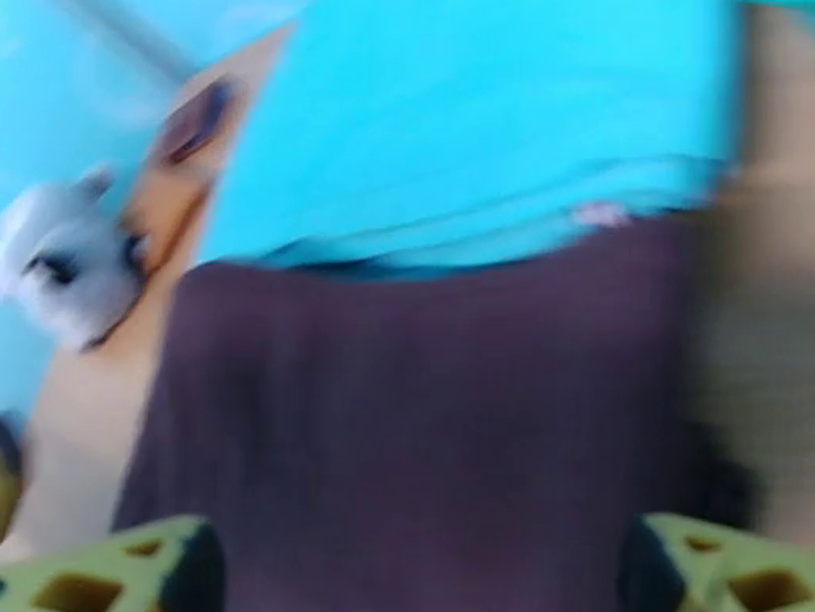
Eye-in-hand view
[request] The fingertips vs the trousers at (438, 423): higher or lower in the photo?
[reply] Lower.
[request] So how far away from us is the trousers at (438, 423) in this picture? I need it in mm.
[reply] 226 mm.
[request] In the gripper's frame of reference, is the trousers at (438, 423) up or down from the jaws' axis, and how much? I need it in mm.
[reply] Down 80 mm.
